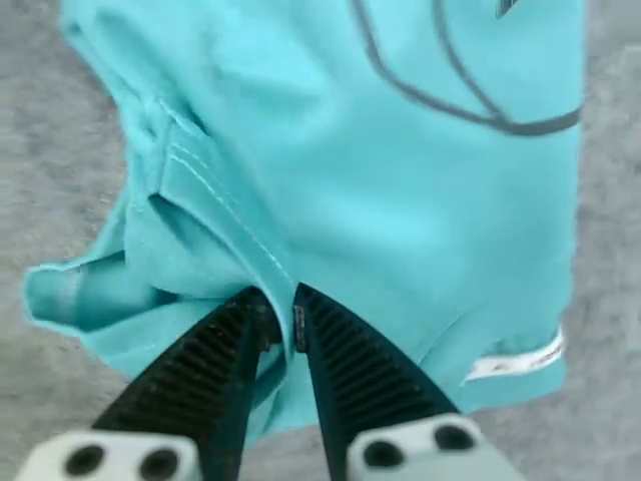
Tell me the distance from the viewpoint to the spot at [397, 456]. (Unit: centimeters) Around 7.4 cm.
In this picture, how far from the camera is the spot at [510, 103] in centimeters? Around 13.8 cm.
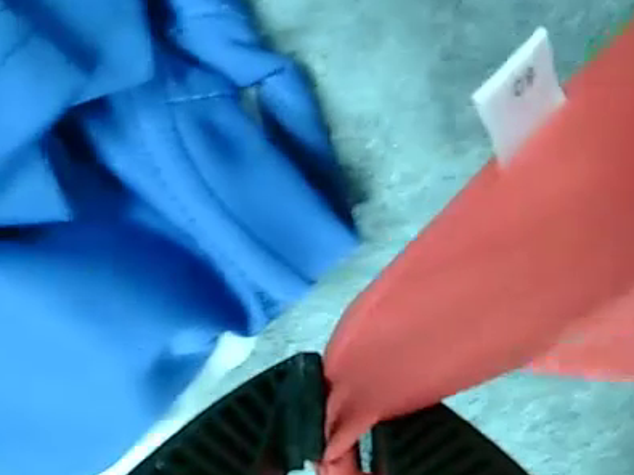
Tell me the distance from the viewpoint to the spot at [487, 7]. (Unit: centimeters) Around 17.2 cm.
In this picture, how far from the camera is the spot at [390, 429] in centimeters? Around 11.2 cm.
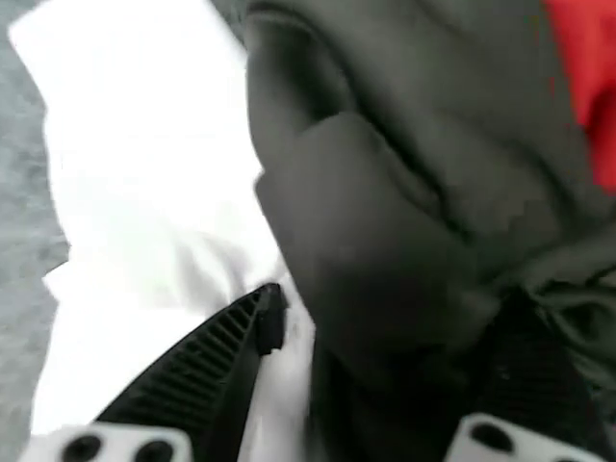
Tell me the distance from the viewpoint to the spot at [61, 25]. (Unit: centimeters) Around 12.3 cm.
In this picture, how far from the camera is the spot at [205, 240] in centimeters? Around 13.7 cm.
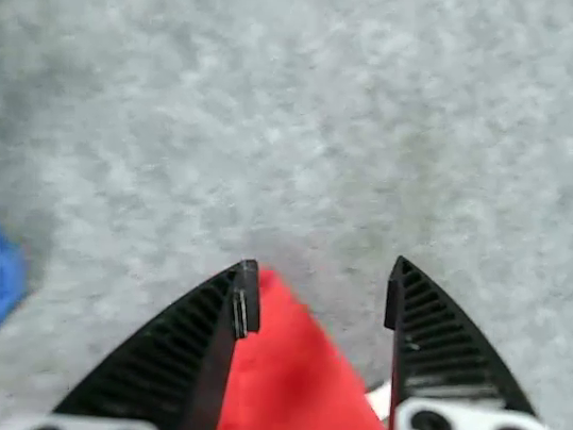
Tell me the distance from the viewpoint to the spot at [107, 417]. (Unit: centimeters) Around 7.9 cm.
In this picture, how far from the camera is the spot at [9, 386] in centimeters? Around 15.3 cm.
